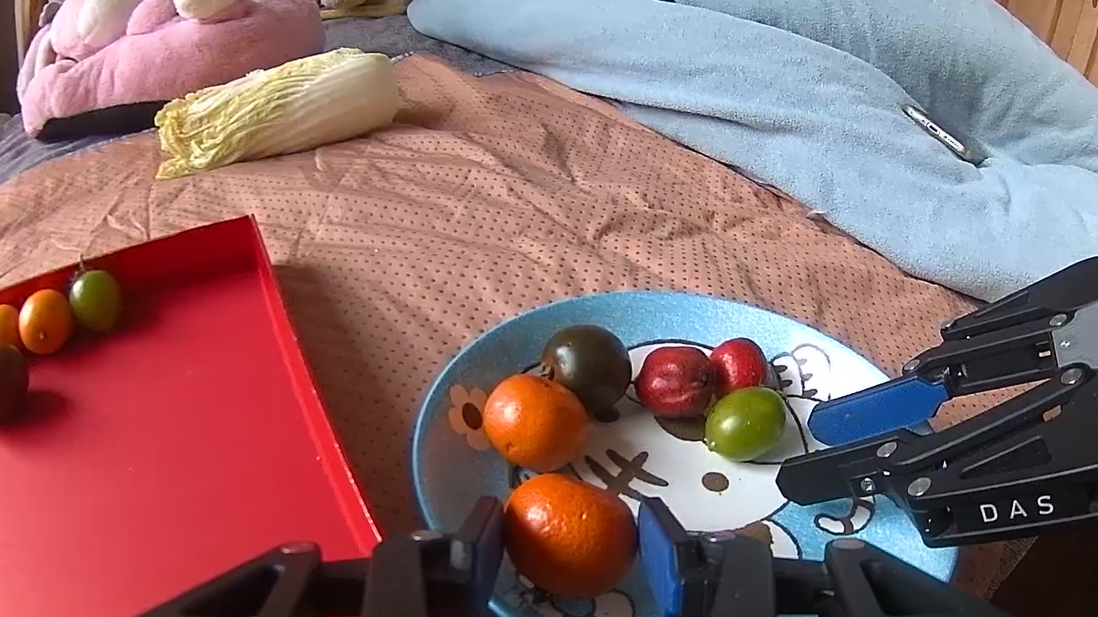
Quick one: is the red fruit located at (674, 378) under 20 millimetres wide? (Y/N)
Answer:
N.
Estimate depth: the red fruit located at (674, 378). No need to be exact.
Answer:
235 millimetres or so.
